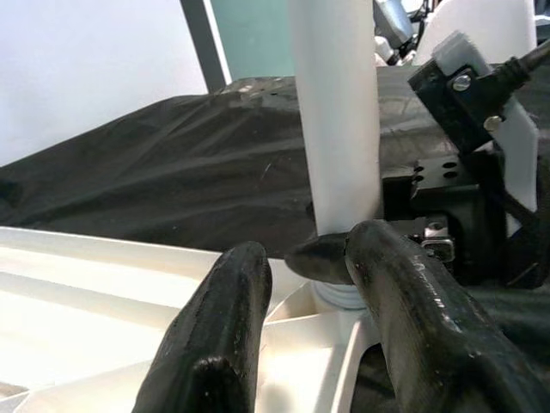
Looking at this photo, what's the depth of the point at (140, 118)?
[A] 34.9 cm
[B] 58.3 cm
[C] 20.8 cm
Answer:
[B]
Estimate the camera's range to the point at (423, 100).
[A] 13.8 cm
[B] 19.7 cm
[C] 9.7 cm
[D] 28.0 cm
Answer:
[A]
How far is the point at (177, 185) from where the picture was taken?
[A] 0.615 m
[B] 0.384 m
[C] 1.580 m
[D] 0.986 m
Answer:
[B]
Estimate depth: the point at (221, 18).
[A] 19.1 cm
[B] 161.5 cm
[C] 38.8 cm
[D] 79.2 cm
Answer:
[D]
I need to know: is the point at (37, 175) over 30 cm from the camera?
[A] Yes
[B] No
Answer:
[A]
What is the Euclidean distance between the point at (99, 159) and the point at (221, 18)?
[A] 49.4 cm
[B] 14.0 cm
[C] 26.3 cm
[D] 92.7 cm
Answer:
[A]
